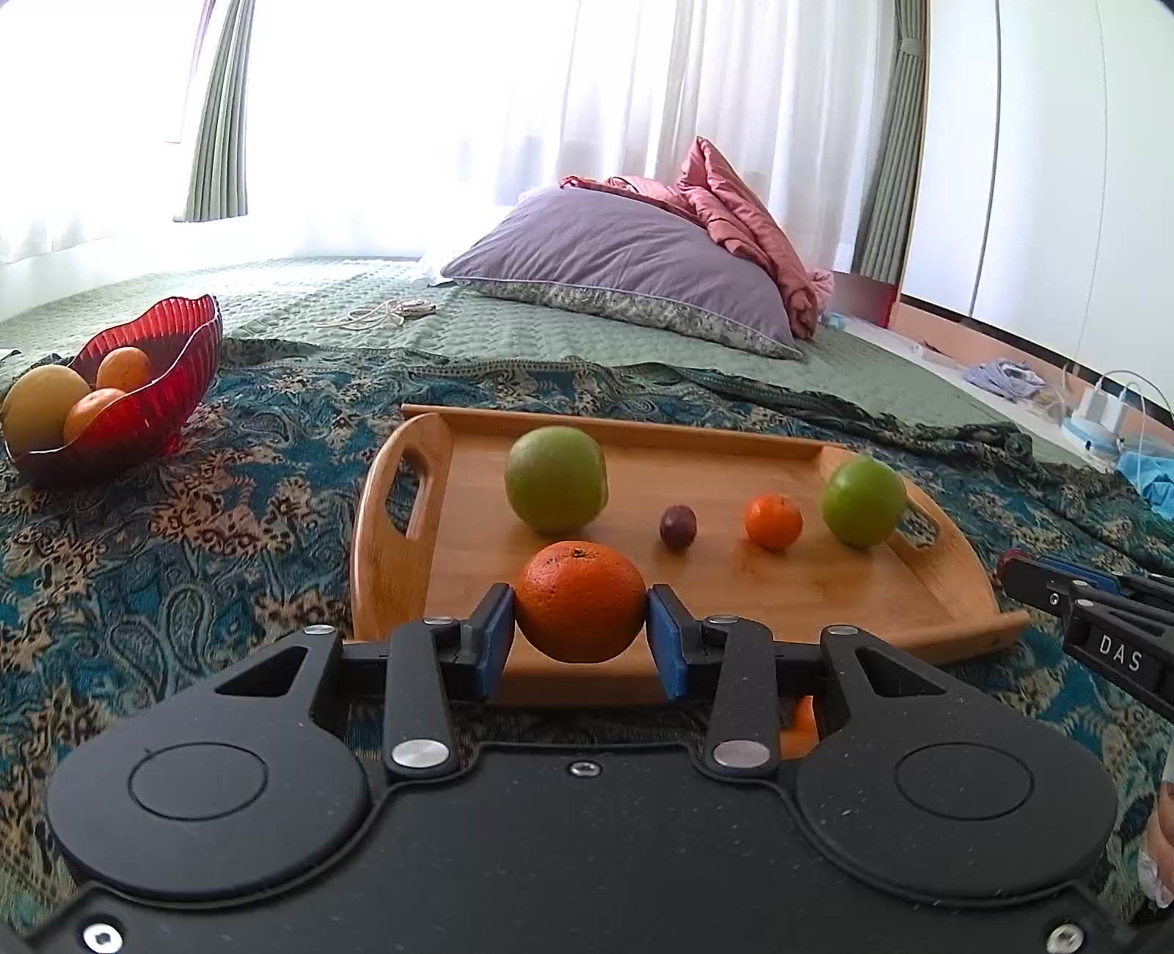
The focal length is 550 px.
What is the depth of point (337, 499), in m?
0.305
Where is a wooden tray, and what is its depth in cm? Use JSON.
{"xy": [842, 594], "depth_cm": 28.9}
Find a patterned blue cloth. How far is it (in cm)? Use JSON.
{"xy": [183, 557], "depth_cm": 23.8}
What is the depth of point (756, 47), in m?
1.379
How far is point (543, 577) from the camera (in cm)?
14.2
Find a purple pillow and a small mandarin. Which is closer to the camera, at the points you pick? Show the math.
Purple pillow: pixel (623, 265), depth ≈ 97.6 cm
Small mandarin: pixel (773, 522), depth ≈ 31.3 cm
Depths: 31.3 < 97.6
Answer: small mandarin
